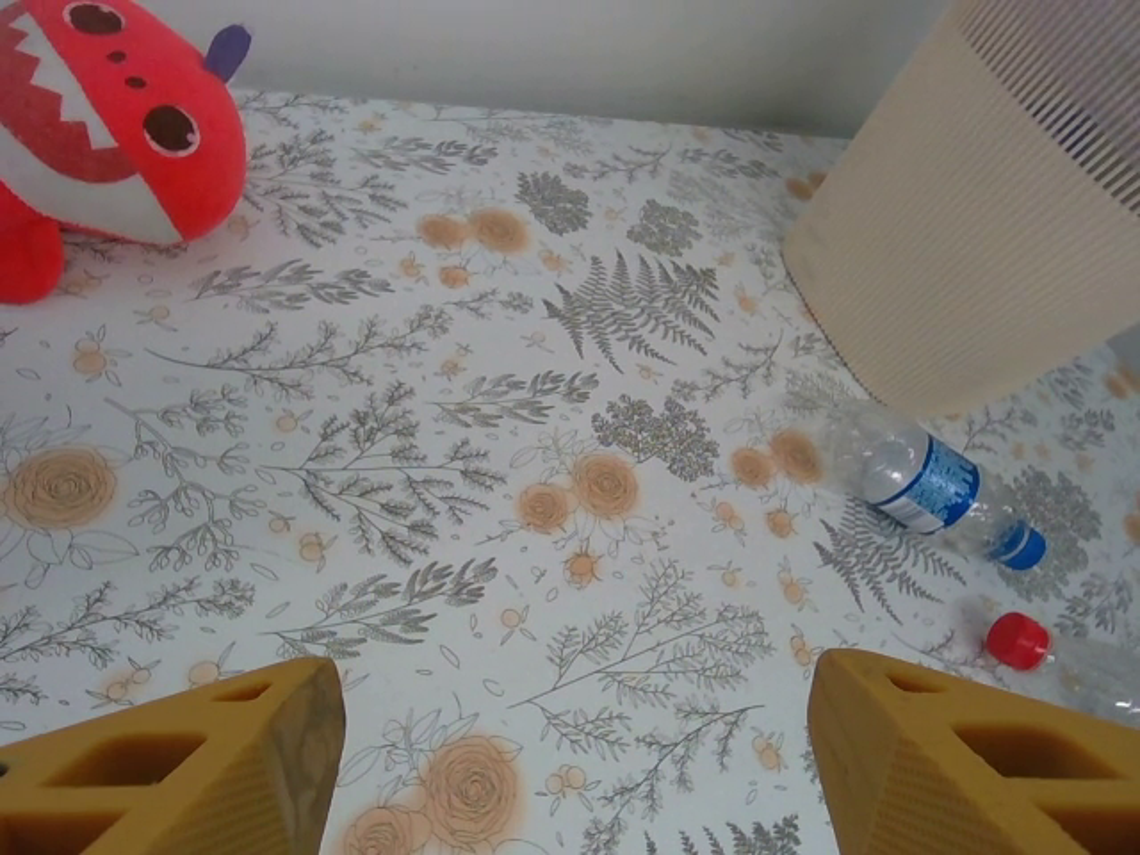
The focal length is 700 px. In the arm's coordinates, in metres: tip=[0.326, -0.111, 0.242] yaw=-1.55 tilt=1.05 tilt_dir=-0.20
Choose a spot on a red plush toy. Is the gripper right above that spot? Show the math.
Red plush toy: pixel (107, 127)
Spot straight below the gripper: (377, 812)
Gap right in the image ≈ -0.163 m
Gap up in the image ≈ 0.260 m
Image right, in the arm's axes = (cos(yaw), sin(yaw)) = (cos(-1.55), sin(-1.55)) = (0.021, -1.000)
Image up, in the arm's axes = (-sin(yaw), cos(yaw)) = (1.000, 0.021)
Move = gap right × image right + gap up × image up = -0.163 × (0.021, -1.000) + 0.260 × (1.000, 0.021) = (0.257, 0.168) m
Goal = tip + move = (0.326, -0.111) + (0.257, 0.168) = (0.583, 0.057) m
Length of the move = √(0.257² + 0.168²) = 0.307 m
Lined up (within 0.02 m)? 0.307 ≥ 0.02, so no
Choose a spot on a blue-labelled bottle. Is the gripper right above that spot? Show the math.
Blue-labelled bottle: pixel (918, 481)
Spot straight below the gripper: (377, 812)
Gap right in the image ≈ 0.295 m
Gap up in the image ≈ 0.179 m
Image right, in the arm's axes = (cos(yaw), sin(yaw)) = (cos(-1.55), sin(-1.55)) = (0.021, -1.000)
Image up, in the arm's axes = (-sin(yaw), cos(yaw)) = (1.000, 0.021)
Move = gap right × image right + gap up × image up = 0.295 × (0.021, -1.000) + 0.179 × (1.000, 0.021) = (0.185, -0.291) m
Goal = tip + move = (0.326, -0.111) + (0.185, -0.291) = (0.511, -0.402) m
Length of the move = √(0.185² + (-0.291)²) = 0.345 m
Lined up (within 0.02 m)? 0.345 ≥ 0.02, so no
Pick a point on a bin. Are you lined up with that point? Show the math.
Bin: pixel (971, 232)
Spot straight below the gripper: (377, 812)
Gap right in the image ≈ 0.299 m
Gap up in the image ≈ 0.307 m
Image right, in the arm's axes = (cos(yaw), sin(yaw)) = (cos(-1.55), sin(-1.55)) = (0.021, -1.000)
Image up, in the arm's axes = (-sin(yaw), cos(yaw)) = (1.000, 0.021)
Move = gap right × image right + gap up × image up = 0.299 × (0.021, -1.000) + 0.307 × (1.000, 0.021) = (0.313, -0.293) m
Goal = tip + move = (0.326, -0.111) + (0.313, -0.293) = (0.639, -0.404) m
Length of the move = √(0.313² + (-0.293)²) = 0.429 m
Lined up (within 0.02 m)? 0.429 ≥ 0.02, so no
